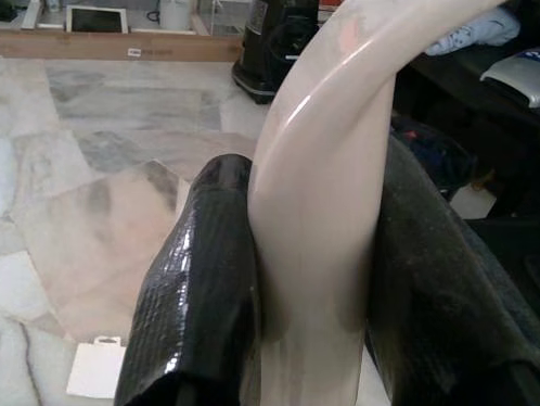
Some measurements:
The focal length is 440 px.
### what depth is the spot at x=45, y=251 at
Tell me briefly.
The spot at x=45, y=251 sits about 908 mm away.

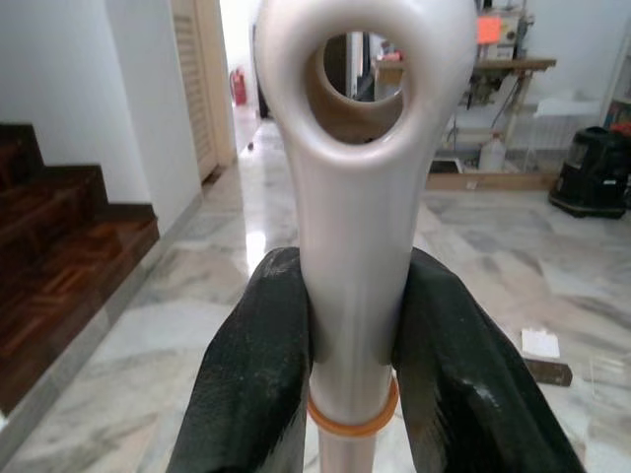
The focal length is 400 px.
### what depth is the spot at x=555, y=365 at
Tell me briefly.
The spot at x=555, y=365 sits about 1032 mm away.

